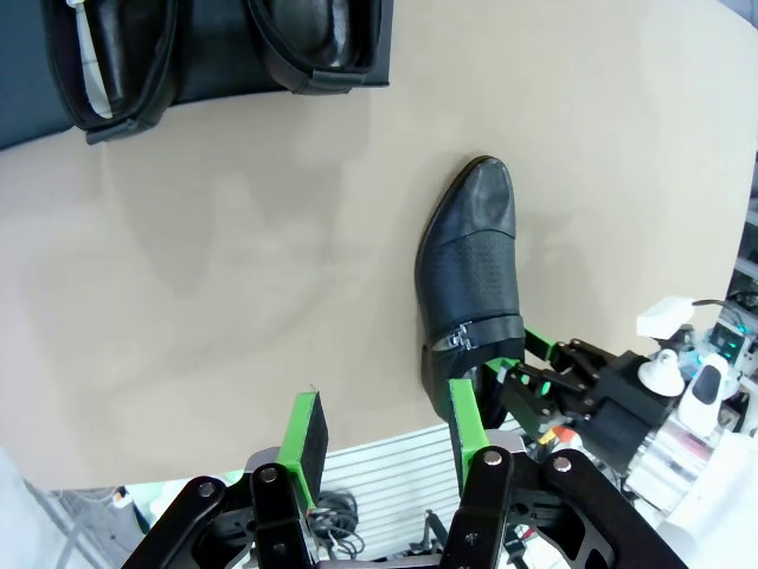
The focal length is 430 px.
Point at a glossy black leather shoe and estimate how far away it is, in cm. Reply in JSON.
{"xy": [467, 289], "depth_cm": 38.1}
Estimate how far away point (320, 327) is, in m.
0.414
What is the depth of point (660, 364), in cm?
27.8
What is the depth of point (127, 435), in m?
0.393
